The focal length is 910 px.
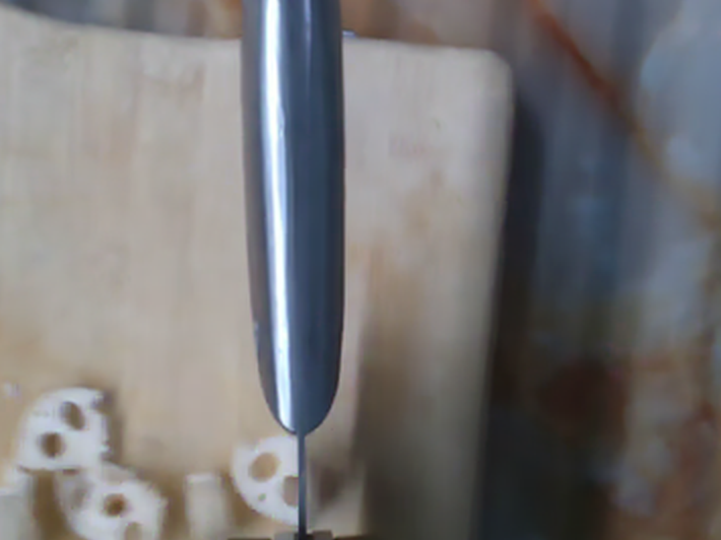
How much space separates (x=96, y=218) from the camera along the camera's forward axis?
0.29 m

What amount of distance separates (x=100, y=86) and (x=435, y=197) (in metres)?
0.11

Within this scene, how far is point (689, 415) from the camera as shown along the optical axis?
1.041ft

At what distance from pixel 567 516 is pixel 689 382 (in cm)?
6.2

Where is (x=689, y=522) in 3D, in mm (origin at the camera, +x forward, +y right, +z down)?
(320, 113, 87)

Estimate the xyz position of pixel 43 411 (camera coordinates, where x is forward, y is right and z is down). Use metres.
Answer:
(0.287, -0.101, 0.045)

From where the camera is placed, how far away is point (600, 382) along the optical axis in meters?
0.32

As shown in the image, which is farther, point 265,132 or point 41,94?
point 41,94

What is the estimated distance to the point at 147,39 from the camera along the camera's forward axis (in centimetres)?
28.7

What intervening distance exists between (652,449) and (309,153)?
21.8 centimetres

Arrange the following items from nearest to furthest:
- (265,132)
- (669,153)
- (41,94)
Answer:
(265,132) < (41,94) < (669,153)

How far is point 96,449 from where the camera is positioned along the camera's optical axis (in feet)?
0.94

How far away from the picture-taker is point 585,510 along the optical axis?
318mm

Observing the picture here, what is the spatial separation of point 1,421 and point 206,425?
0.07 metres

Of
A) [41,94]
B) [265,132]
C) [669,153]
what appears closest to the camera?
[265,132]

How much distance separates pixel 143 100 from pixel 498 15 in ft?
0.39

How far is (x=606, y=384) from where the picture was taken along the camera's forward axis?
316 mm

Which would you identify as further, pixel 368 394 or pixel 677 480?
pixel 677 480

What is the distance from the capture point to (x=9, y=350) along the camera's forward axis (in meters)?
0.29

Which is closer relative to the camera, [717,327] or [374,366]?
[374,366]

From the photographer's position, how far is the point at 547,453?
316 millimetres

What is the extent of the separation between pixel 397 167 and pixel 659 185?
0.09 meters

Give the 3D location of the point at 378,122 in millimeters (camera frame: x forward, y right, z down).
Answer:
(288, 6, -46)
